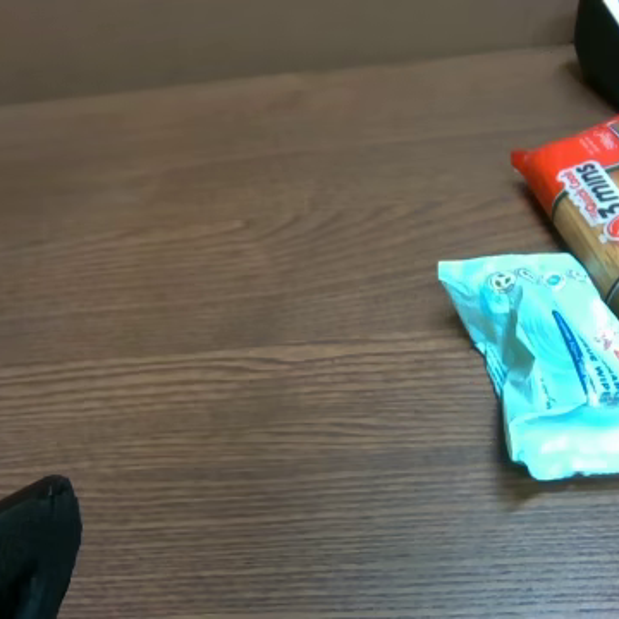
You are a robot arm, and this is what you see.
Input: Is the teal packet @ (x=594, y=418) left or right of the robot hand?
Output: right
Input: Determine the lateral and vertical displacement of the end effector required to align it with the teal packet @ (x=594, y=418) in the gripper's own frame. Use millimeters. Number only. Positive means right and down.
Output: [98, 71]
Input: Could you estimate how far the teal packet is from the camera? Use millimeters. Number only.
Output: 234
